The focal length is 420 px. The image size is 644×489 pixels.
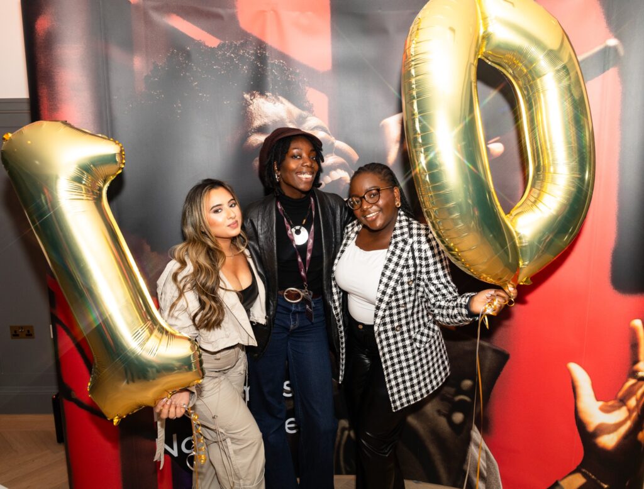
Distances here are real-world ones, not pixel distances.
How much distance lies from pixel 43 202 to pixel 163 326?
536mm

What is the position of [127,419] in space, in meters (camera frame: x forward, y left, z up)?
(2.04, 0.94, -0.85)

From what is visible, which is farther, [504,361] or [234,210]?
[504,361]

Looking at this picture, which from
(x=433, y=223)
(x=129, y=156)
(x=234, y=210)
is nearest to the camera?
(x=433, y=223)

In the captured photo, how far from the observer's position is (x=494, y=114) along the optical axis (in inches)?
75.8

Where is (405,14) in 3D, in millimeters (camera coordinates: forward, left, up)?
(1885, -377, 1034)

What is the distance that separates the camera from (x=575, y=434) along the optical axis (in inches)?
80.5

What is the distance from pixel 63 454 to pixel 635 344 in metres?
3.08

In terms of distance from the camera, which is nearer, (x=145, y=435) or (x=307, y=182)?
(x=307, y=182)

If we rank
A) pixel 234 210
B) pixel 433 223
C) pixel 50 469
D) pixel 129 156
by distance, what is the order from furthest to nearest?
1. pixel 50 469
2. pixel 129 156
3. pixel 234 210
4. pixel 433 223

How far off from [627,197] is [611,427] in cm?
109

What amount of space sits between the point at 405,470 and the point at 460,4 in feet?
7.20

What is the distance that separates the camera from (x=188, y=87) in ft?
6.28

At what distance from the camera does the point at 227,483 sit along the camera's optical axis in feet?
5.63

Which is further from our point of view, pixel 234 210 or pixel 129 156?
pixel 129 156

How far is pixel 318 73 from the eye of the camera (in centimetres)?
194

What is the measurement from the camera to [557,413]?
2.05 metres

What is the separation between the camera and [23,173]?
132 centimetres

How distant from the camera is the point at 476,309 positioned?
1478 mm

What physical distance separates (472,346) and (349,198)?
106 centimetres

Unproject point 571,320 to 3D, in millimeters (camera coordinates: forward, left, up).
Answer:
(1976, -1176, -356)

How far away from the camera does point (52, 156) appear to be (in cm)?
131

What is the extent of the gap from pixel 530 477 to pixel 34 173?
8.33 feet
